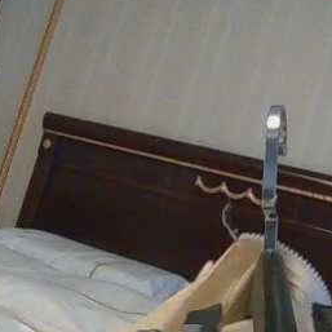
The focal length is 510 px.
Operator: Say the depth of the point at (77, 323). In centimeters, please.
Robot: 96.6 centimeters.
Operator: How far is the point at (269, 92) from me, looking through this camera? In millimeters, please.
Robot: 2061 millimeters.
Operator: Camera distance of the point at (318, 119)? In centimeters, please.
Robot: 194.7 centimeters.
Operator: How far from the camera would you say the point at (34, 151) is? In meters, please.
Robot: 2.508 meters.
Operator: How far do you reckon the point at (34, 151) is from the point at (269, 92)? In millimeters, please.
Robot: 1145 millimeters.
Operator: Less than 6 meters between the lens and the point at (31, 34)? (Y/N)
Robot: Y.
